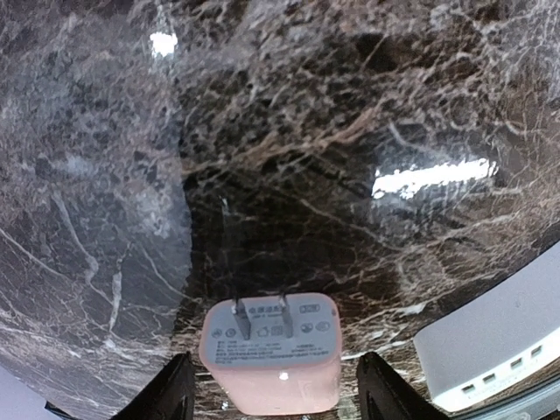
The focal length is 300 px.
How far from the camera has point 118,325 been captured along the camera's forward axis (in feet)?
0.37

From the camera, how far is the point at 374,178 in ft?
0.23

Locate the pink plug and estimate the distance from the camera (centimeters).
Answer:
(269,354), 7.7 centimeters

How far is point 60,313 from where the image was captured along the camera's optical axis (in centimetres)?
11.2

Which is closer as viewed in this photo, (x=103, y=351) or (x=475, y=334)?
(x=475, y=334)

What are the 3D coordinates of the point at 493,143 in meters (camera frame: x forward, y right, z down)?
(0.063, 0.058, -0.018)

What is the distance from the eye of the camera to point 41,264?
9.2 centimetres

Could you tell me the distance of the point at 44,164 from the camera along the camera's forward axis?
6.8 cm

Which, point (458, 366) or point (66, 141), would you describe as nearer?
point (66, 141)

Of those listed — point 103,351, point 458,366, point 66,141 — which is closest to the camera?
point 66,141

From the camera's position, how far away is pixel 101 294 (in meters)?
0.10

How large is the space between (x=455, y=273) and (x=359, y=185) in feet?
0.18

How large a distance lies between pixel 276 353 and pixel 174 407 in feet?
0.10

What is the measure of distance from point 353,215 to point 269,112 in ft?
0.11

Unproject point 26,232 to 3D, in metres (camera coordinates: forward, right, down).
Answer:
(0.083, -0.089, 0.008)

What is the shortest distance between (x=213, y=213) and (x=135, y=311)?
61mm

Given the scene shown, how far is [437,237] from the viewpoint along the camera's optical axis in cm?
8.1

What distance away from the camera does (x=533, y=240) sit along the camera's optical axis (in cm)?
8.2
